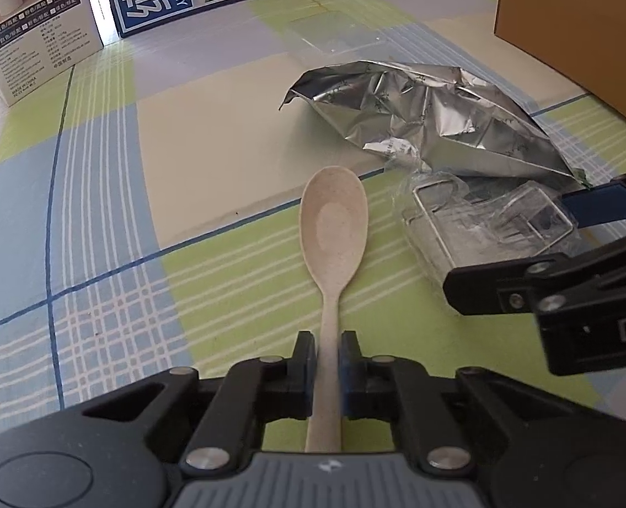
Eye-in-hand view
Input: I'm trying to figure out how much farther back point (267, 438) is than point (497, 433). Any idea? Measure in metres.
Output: Around 0.077 metres, I think.
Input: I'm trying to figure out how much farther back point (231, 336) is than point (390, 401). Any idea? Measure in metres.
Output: Around 0.078 metres, I think.
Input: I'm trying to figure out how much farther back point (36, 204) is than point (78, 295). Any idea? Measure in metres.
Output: Around 0.043 metres, I think.
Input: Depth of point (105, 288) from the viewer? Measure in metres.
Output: Somewhere near 0.194 metres.
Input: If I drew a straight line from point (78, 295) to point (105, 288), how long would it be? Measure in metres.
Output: Roughly 0.017 metres.
